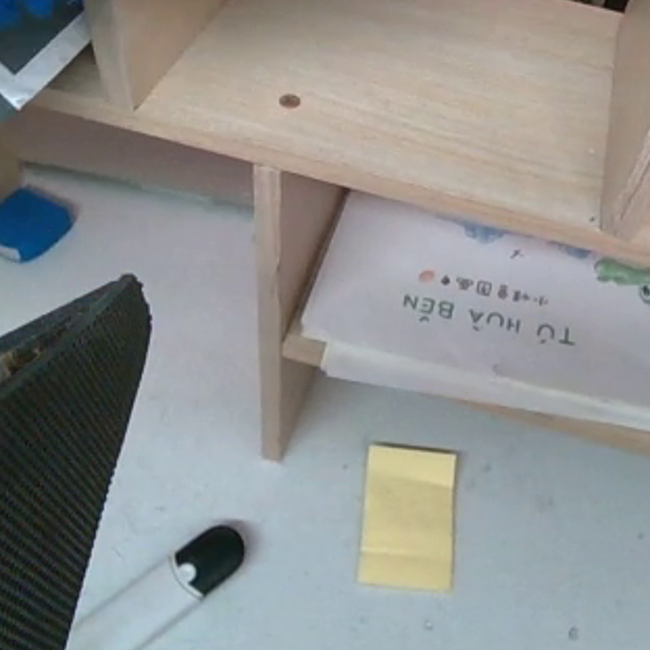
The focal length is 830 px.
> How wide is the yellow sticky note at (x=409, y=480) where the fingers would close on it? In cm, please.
5.0 cm, roughly.
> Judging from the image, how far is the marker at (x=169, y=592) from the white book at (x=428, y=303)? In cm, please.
Just about 19.6 cm.
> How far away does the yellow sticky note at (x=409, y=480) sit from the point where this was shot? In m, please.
Estimated at 0.476 m.
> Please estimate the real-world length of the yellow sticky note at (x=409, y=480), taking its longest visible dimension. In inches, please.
Somewhere around 2.9 in.
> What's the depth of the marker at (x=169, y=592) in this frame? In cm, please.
Estimated at 41.1 cm.
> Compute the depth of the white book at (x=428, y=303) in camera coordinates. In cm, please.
Depth: 40.1 cm.
